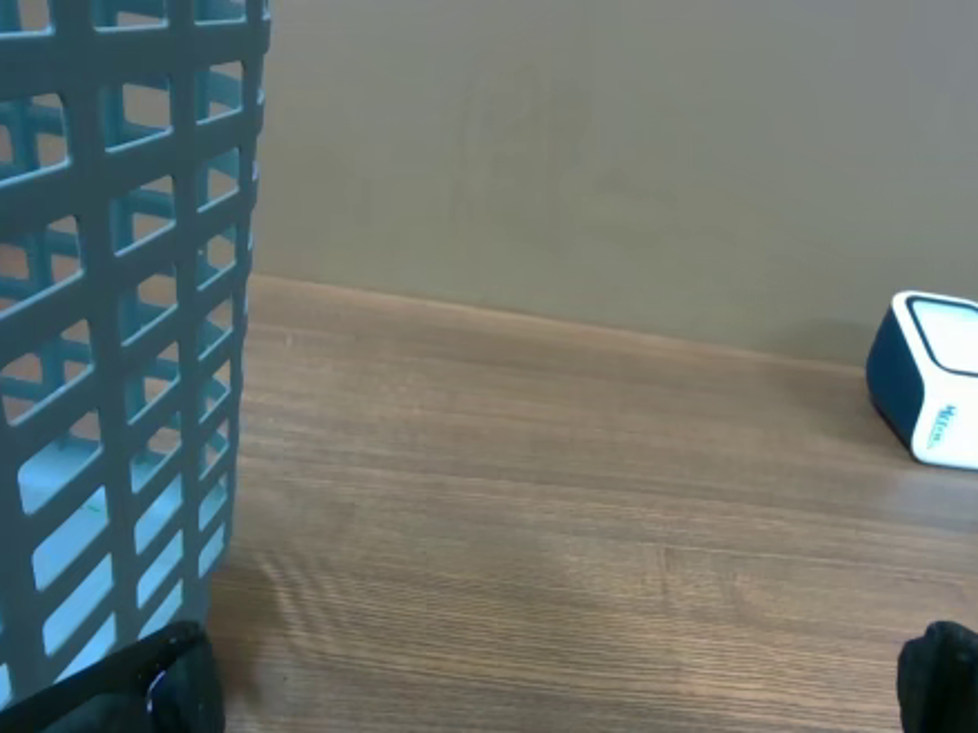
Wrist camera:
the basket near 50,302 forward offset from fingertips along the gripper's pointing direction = 0.064 m.
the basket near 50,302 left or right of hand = Left.
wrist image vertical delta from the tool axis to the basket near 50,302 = Up: 0.028 m.
